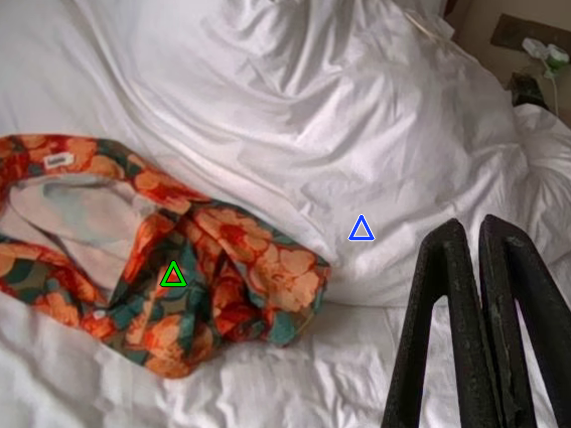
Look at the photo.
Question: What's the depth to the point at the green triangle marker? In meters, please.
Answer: about 0.762 m

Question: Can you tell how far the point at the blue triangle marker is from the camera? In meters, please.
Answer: about 0.854 m

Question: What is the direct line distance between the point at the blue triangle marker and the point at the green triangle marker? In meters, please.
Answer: about 0.245 m

